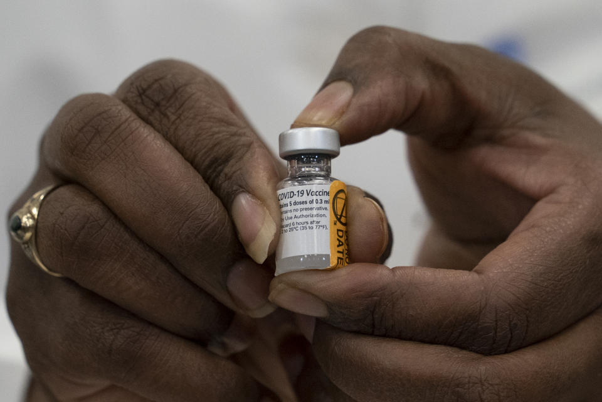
What's the depth of the metal cap on vial located at [308, 141] in this frame? I need it in centimetres. About 20.0 cm from the camera.
I need to know if the vial located at [310, 203] is closer than 30 cm to the camera. Answer yes or no. Yes.
Distance of the point at [101, 177] from the lens? I need it in centimetres. It's about 21.1 cm away.
Nearer to camera: the point at [480, 180], or the point at [78, 204]? I'd say the point at [78, 204].
